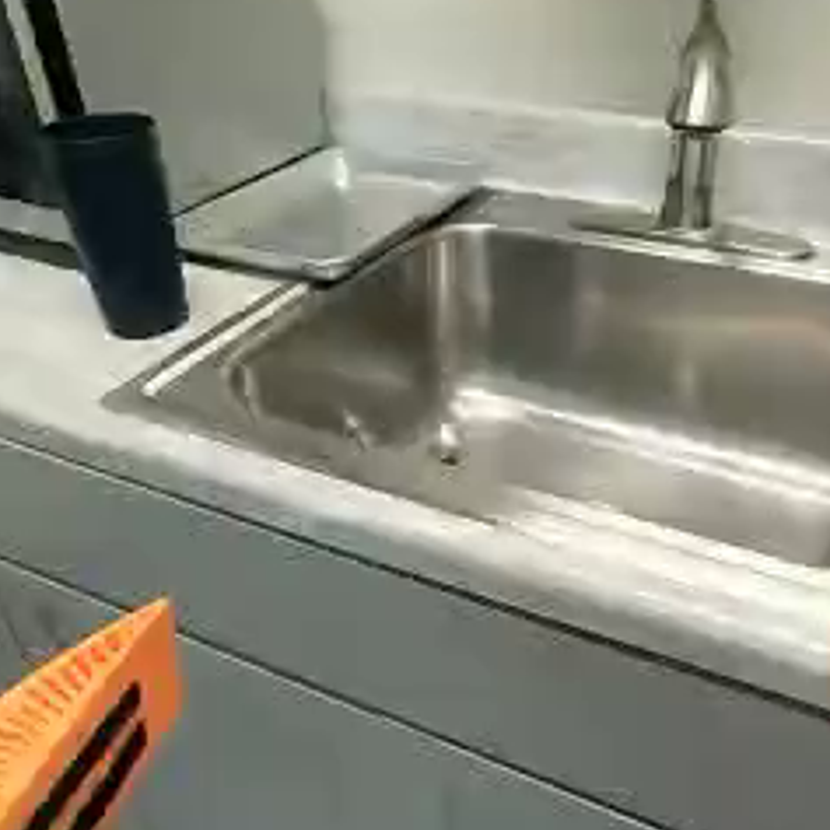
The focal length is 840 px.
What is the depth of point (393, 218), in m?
0.895
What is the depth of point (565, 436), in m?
0.902
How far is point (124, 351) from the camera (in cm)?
67.8
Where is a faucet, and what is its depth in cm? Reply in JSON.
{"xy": [698, 120], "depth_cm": 77.4}
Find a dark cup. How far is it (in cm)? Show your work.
Pixel: (120, 222)
Endpoints: (75, 238), (168, 208)
Size in the image = √((168 − 75)² + (238 − 208)²) = 98 px
True size ≈ 7.3 cm
Depth = focal length × true size / size in the image = 840 × 7.3 / 98 = 62.6 cm
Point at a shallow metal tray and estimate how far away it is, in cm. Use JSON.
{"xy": [271, 232], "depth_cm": 87.3}
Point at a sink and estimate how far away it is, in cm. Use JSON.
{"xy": [607, 379], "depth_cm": 90.0}
